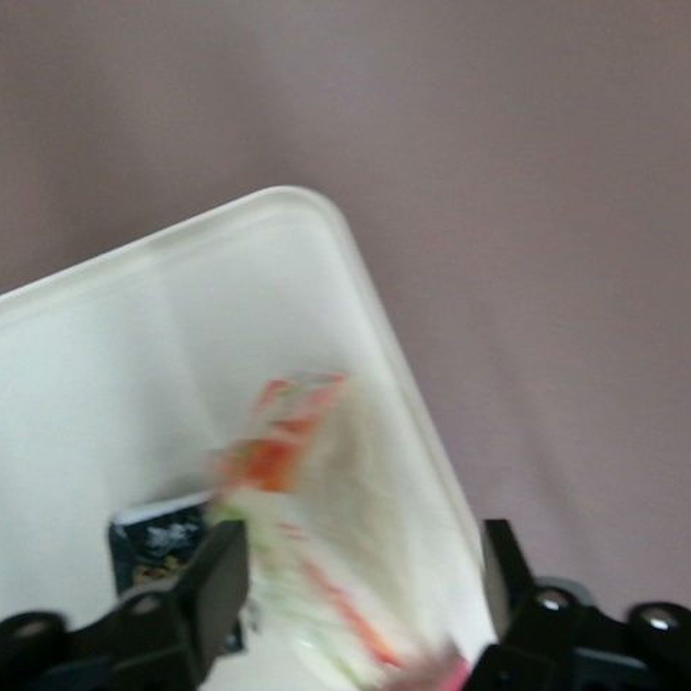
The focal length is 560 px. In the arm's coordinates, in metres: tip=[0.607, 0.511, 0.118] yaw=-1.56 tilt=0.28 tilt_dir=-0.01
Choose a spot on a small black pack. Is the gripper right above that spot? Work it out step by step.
Small black pack: at (154, 540)
Where the gripper would land: (385, 490)
Error right in the image ≈ -0.101 m
Error up in the image ≈ -0.018 m
Image right, in the arm's axes = (cos(yaw), sin(yaw)) = (cos(-1.56), sin(-1.56)) = (0.011, -1.000)
Image up, in the arm's axes = (-sin(yaw), cos(yaw)) = (1.000, 0.011)
Move = error right × image right + error up × image up = -0.101 × (0.011, -1.000) + (-0.018) × (1.000, 0.011) = (-0.019, 0.101) m
Target = tip + move = (0.607, 0.511) + (-0.019, 0.101) = (0.588, 0.612) m
Distance to move = √((-0.019)² + 0.101²) = 0.103 m
Lined up (within 0.02 m)? 0.103 ≥ 0.02, so no
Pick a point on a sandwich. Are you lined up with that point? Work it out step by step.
Sandwich: at (298, 477)
Where the gripper would land: (385, 490)
Error right in the image ≈ -0.039 m
Error up in the image ≈ 0.008 m
Image right, in the arm's axes = (cos(yaw), sin(yaw)) = (cos(-1.56), sin(-1.56)) = (0.011, -1.000)
Image up, in the arm's axes = (-sin(yaw), cos(yaw)) = (1.000, 0.011)
Move = error right × image right + error up × image up = -0.039 × (0.011, -1.000) + 0.008 × (1.000, 0.011) = (0.008, 0.039) m
Target = tip + move = (0.607, 0.511) + (0.008, 0.039) = (0.615, 0.550) m
Distance to move = √(0.008² + 0.039²) = 0.040 m
Lined up (within 0.02 m)? 0.040 ≥ 0.02, so no
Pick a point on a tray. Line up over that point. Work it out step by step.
Tray: at (97, 375)
Where the gripper would land: (385, 490)
Error right in the image ≈ -0.149 m
Error up in the image ≈ 0.060 m
Image right, in the arm's axes = (cos(yaw), sin(yaw)) = (cos(-1.56), sin(-1.56)) = (0.011, -1.000)
Image up, in the arm's axes = (-sin(yaw), cos(yaw)) = (1.000, 0.011)
Move = error right × image right + error up × image up = -0.149 × (0.011, -1.000) + 0.060 × (1.000, 0.011) = (0.058, 0.150) m
Target = tip + move = (0.607, 0.511) + (0.058, 0.150) = (0.665, 0.661) m
Distance to move = √(0.058² + 0.150²) = 0.161 m
Lined up before the move (within 0.02 m)? 0.161 ≥ 0.02, so no
